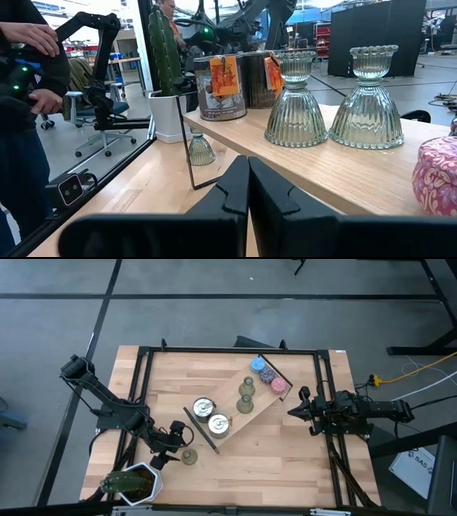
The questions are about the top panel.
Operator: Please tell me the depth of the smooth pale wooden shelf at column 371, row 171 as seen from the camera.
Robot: 184 mm
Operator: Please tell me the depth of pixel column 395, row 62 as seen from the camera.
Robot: 4465 mm
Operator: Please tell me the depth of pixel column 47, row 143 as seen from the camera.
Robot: 2997 mm
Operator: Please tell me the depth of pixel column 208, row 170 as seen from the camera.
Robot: 503 mm
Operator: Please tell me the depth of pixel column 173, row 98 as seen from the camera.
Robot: 630 mm
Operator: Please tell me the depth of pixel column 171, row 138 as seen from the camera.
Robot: 674 mm
